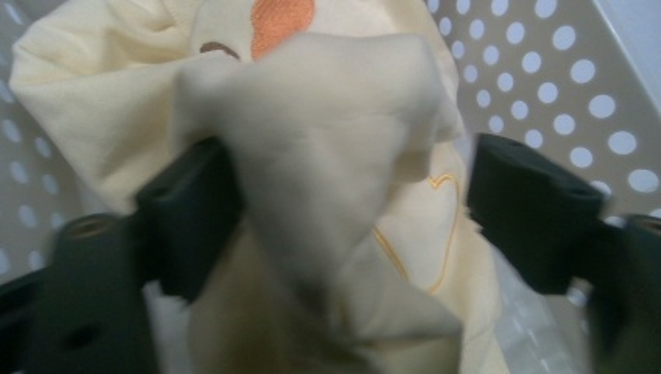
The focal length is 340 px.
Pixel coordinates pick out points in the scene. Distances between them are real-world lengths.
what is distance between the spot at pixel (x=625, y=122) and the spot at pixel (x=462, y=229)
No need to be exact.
Around 0.07m.

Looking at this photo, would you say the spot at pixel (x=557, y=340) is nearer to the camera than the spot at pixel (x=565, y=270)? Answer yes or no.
No.

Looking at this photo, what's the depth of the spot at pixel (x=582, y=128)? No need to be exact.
Around 0.13m.

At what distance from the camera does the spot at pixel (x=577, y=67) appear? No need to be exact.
Around 0.13m.

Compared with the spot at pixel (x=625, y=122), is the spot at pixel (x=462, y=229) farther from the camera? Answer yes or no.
Yes.

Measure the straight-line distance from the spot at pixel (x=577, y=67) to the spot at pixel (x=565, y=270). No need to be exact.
Around 0.09m.

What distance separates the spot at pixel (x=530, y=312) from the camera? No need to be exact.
Around 0.17m.

